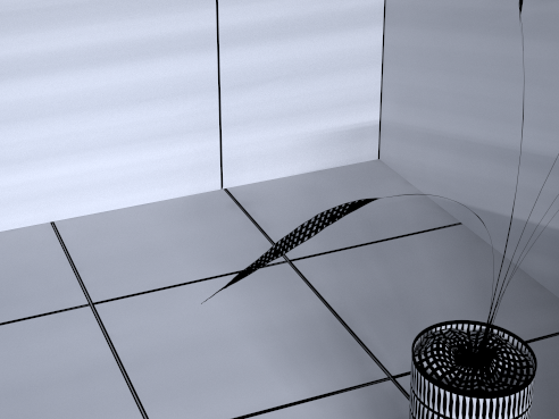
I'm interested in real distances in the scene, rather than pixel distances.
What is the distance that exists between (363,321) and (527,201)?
59 cm

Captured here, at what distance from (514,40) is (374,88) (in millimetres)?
795

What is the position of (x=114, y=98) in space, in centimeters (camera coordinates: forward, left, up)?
(312, 52, 35)

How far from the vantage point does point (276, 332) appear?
2.69m

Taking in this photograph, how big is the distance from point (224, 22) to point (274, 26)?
18 cm

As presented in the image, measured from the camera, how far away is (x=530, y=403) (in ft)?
6.06

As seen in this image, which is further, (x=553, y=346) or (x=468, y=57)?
(x=468, y=57)

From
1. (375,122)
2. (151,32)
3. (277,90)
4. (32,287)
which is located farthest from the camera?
(375,122)

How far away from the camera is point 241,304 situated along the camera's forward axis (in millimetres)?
2802

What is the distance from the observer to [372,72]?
3.48m

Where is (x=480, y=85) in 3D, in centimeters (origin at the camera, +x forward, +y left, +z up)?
(298, -59, 37)

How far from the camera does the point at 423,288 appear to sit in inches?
114

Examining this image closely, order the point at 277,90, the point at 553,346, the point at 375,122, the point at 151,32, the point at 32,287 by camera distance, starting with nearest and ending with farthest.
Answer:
the point at 553,346 → the point at 32,287 → the point at 151,32 → the point at 277,90 → the point at 375,122

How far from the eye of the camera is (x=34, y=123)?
10.00ft

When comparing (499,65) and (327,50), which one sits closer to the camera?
(499,65)

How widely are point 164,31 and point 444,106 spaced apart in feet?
2.99

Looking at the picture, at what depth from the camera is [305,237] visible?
66.6 inches

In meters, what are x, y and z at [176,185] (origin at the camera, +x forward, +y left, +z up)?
(3.35, 0.35, 0.08)

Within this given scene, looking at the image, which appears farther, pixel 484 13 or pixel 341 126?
pixel 341 126

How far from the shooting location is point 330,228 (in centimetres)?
319

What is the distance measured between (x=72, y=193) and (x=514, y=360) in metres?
1.75

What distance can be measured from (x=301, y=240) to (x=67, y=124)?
1602 millimetres

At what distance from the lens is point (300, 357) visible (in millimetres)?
2594
